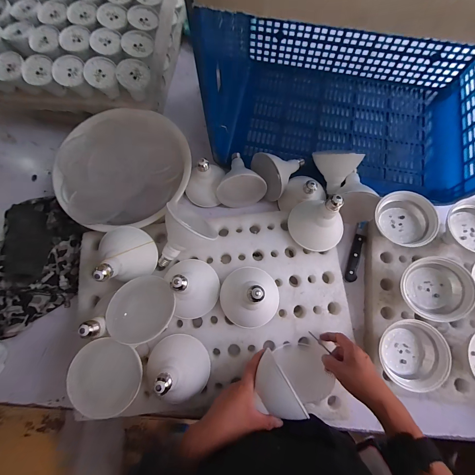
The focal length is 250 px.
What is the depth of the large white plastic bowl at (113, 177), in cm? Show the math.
Edges: (52, 167), (191, 167)
Physical size ≈ 29.9 cm
Apparent size = 191 - 52 = 139 px
Distance = focal length · physical size / apparent size = 250 · 29.9 / 139 = 53.8 cm
